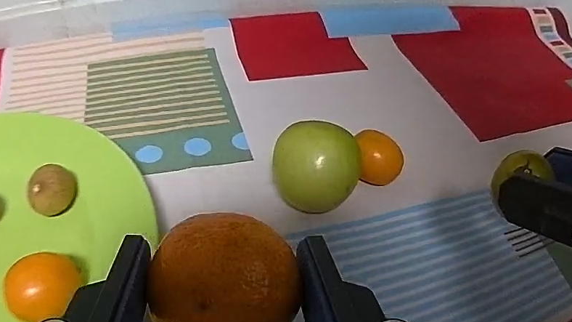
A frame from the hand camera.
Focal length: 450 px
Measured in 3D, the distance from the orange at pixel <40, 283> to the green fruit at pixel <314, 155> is 14.6 cm.
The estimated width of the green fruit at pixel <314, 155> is 4.7 cm.
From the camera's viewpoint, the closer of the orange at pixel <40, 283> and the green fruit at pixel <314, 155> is the orange.
